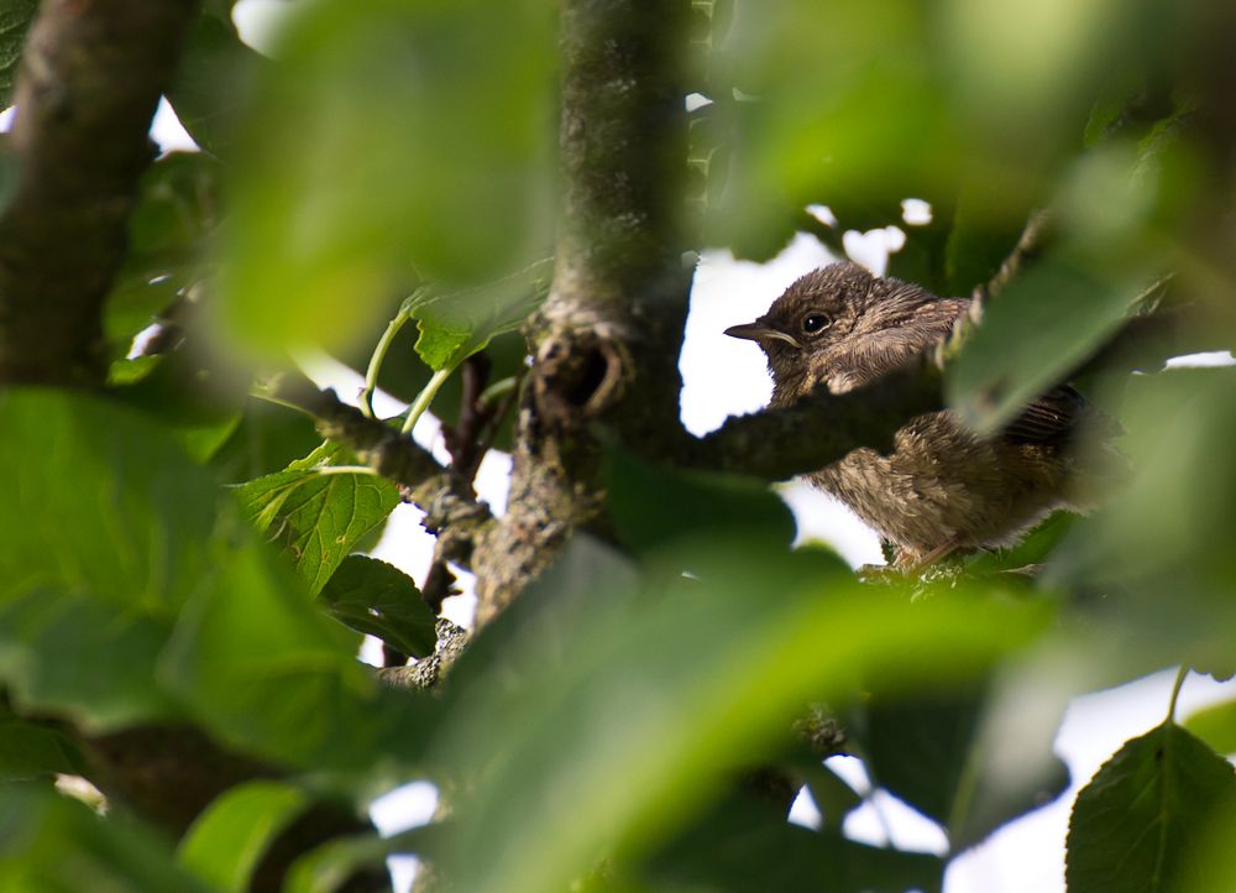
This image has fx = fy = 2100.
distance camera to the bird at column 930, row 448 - 41.9 centimetres.
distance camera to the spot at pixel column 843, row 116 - 9.8 centimetres.
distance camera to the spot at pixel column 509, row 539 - 15.8 centimetres.
